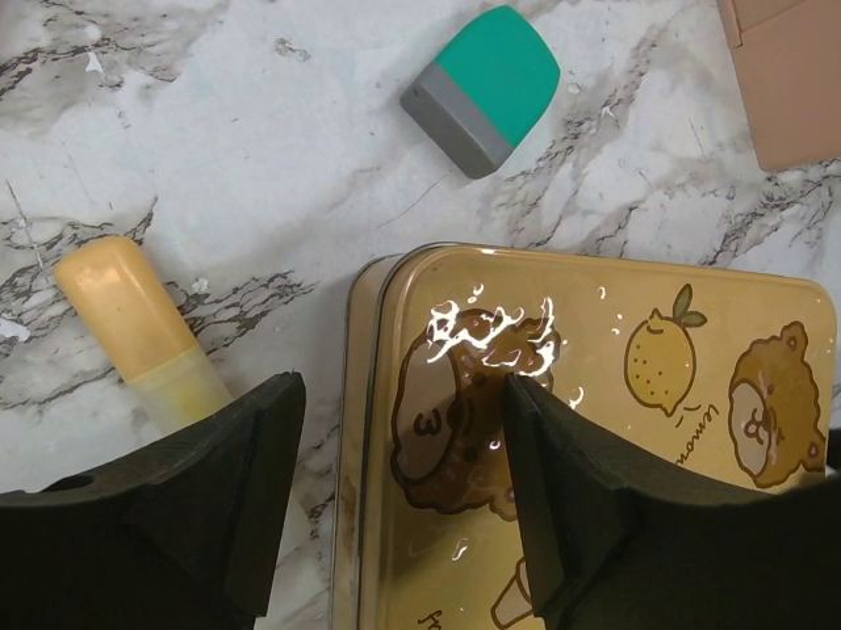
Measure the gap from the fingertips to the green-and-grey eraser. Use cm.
10.9 centimetres.

